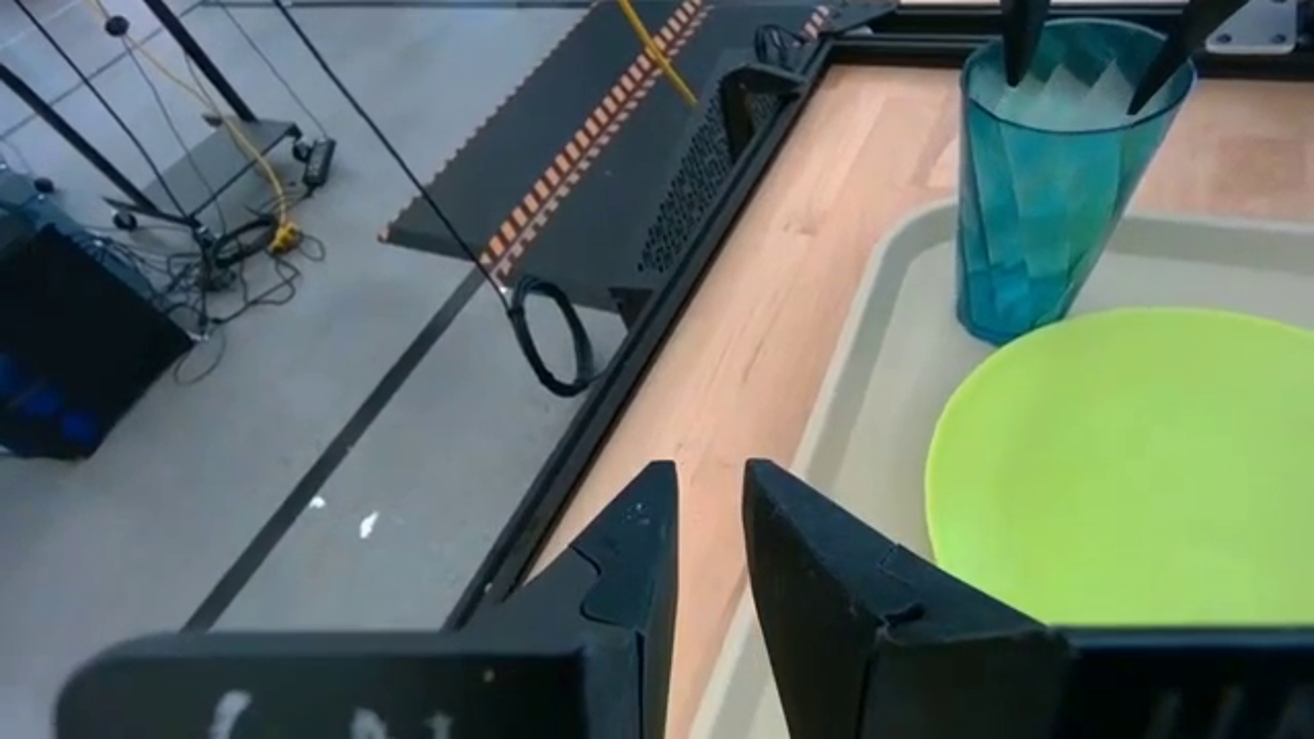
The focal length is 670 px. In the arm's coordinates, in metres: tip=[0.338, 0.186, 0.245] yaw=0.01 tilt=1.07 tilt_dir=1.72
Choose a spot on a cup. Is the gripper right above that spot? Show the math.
Cup: pixel (1060, 150)
Going straight down, the gripper lands: below the picture
Offset right in the picture: about 0.141 m
Offset up in the picture: about 0.203 m
Picture right, in the arm's axes = (cos(yaw), sin(yaw)) = (cos(0.01), sin(0.01)) = (1.000, 0.010)
Picture up, in the arm's axes = (-sin(yaw), cos(yaw)) = (-0.010, 1.000)
Move = offset right * picture right + offset up * picture up = 0.141 * (1.000, 0.010) + 0.203 * (-0.010, 1.000) = (0.139, 0.204) m
Target = tip + move = (0.338, 0.186) + (0.139, 0.204) = (0.477, 0.390) m
Length of the move = sqrt(0.139^2 + 0.204^2) = 0.247 m
Lined up (within 0.02 m)? 0.247 >= 0.02, so no
